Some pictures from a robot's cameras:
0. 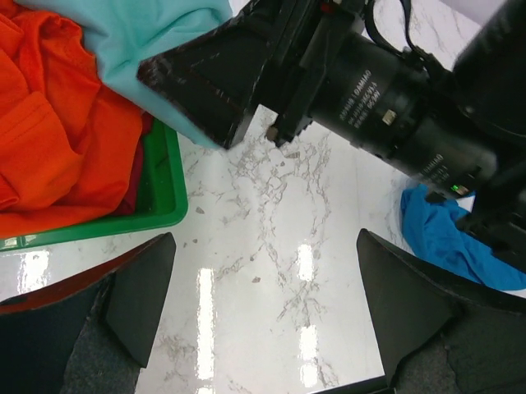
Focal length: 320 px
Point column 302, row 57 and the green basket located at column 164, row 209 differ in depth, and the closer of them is point column 302, row 57.
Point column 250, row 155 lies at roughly 0.399 m from the camera.
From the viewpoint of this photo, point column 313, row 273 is 0.416 m away.
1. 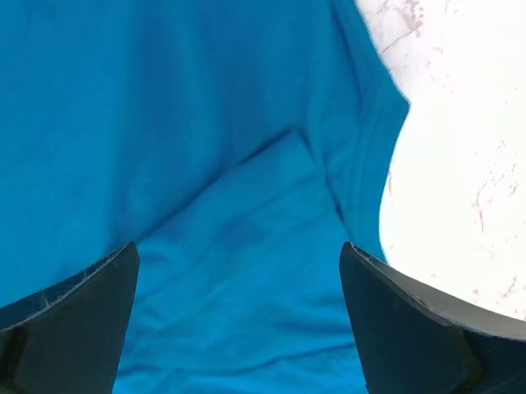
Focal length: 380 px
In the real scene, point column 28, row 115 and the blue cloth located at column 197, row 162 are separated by 0.086 m, point to point.
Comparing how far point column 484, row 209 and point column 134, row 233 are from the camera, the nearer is point column 134, row 233.
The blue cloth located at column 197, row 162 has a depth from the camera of 0.206 m.
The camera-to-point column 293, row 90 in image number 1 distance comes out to 0.207 m.
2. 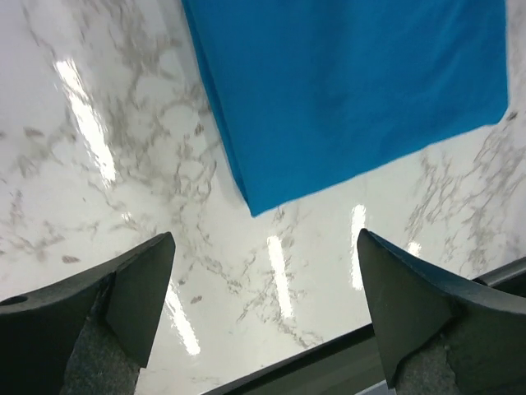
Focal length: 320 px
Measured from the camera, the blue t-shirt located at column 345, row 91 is 0.215 m away.
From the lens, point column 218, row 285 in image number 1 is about 0.224 m away.
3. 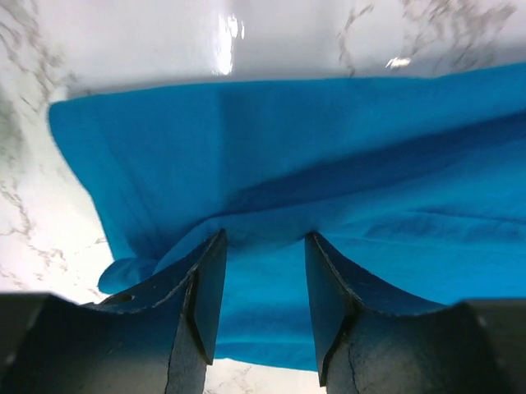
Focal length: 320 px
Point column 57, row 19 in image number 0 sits 0.203 m from the camera.
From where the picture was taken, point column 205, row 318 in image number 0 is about 0.341 m away.
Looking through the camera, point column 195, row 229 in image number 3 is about 0.155 m away.
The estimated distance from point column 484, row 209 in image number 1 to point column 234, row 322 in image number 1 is 0.180 m.
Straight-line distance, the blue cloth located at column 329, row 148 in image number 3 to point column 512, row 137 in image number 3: 0.069 m.
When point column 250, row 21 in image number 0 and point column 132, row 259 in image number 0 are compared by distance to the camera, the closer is point column 132, row 259 in image number 0.
